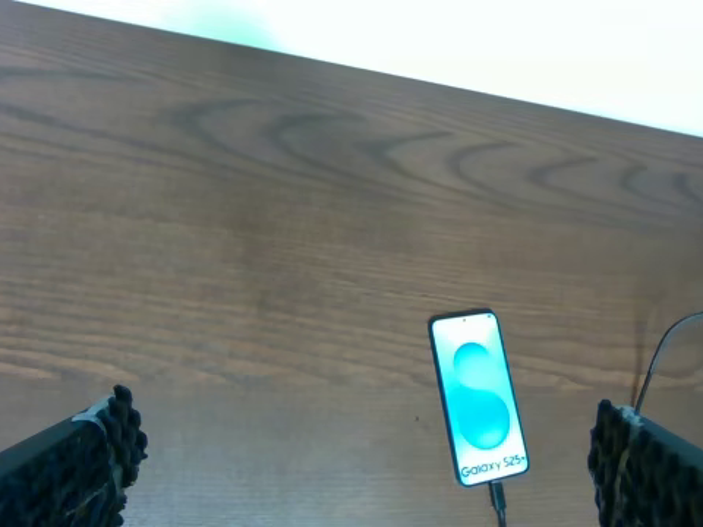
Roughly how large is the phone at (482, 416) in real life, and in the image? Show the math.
True span ≈ 16.0 cm
Opposite edges: (462, 312), (494, 478)
Span in pixels = √((494 - 462)² + (478 - 312)²) = 169 px
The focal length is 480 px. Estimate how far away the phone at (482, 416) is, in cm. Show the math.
Distance = focal length × true span / span in pixels = 480 × 16.0 / 169 = 45.4 cm
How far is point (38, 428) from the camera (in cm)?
36.5
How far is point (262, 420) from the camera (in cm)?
41.1
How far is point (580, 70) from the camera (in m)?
0.549
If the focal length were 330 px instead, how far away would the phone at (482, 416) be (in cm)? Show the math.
Distance = focal length × true span / span in pixels = 330 × 16.0 / 169 = 31.2 cm
